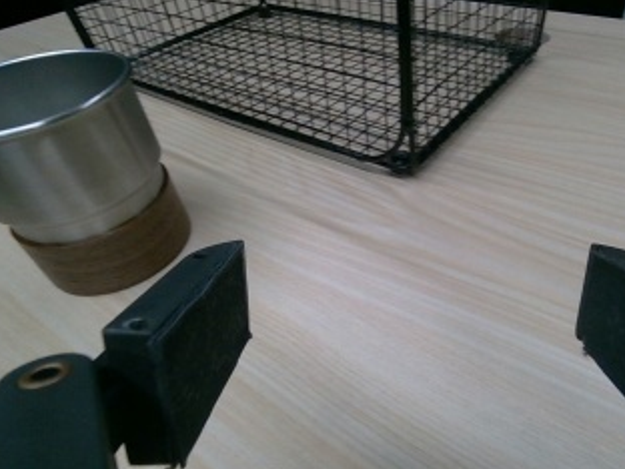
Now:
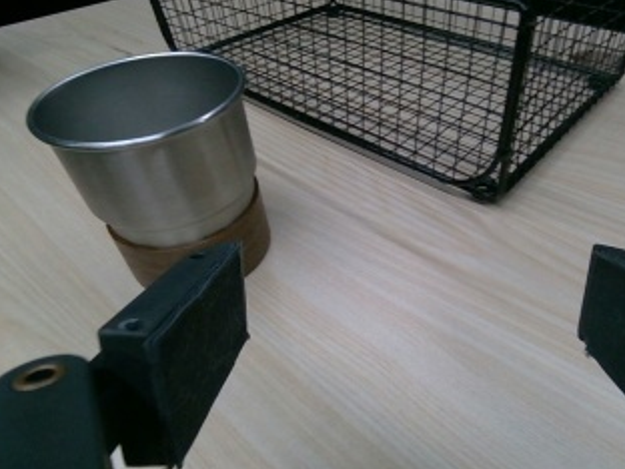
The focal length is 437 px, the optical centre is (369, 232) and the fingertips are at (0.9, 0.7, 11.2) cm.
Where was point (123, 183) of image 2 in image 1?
[11, 177]
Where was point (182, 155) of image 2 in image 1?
[71, 143]
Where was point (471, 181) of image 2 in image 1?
[385, 156]
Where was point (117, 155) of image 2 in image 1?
out of view
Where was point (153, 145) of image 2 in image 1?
[35, 133]
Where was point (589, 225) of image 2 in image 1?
[504, 187]
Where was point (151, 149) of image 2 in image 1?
[34, 138]
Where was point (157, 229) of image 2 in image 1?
[59, 223]
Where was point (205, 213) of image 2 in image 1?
[108, 203]
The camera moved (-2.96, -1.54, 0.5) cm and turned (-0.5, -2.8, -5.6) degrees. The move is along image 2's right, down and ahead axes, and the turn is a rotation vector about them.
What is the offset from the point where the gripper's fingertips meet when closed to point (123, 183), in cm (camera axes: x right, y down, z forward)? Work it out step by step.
In image 1: (11, 177)
Lens distortion: small
Without the rotation = (11, 177) rotated by (0.5, 2.8, 5.6) degrees = (52, 143)
Shift in x = 52 − 123 = -71 px
Pixels from centre = 52 − 369 = -317 px
Depth = (focal length × move right − pixels from centre × move ahead) ÷ shift = (437 × (-2.96) − (-317) × 0.5) ÷ (-71) = (-1293.52 − (-158.5)) ÷ (-71) = -1135.02 ÷ (-71) = 16.0 cm
Right of the camera ≈ -9.2 cm
Down from the camera ≈ -1.8 cm
Offset = (right, down, depth) − fingertips = (-9.2, -1.8, 16.0) − (0.9, 0.7, 11.2) = (-10.1, -2.5, 4.8) cm
Would the fingertips close on that exact spot? no
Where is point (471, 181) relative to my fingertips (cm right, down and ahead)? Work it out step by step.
In image 1: (385, 156)
Lens distortion: small
Without the rotation = (385, 156) rotated by (0.5, 2.8, 5.6) degrees = (414, 155)
Shift in x = 414 − 471 = -57 px
Pixels from centre = 414 − 369 = 45 px
Depth = (focal length × move right − pixels from centre × move ahead) ÷ shift = (437 × (-2.96) − 45 × 0.5) ÷ (-57) = (-1293.52 − 22.5) ÷ (-57) = -1316.02 ÷ (-57) = 23.1 cm
Right of the camera = (x − centre x) × depth ÷ focal length = (471 − 369) × 23.1 ÷ 437 = 5.4 cm
Down from the camera = (y − centre y) × depth ÷ focal length = (181 − 232) × 23.1 ÷ 437 = -2.7 cm
Offset = (right, down, depth) − fingertips = (5.4, -2.7, 23.1) − (0.9, 0.7, 11.2) = (4.5, -3.4, 11.9) cm
Would the fingertips close on that exact spot? no
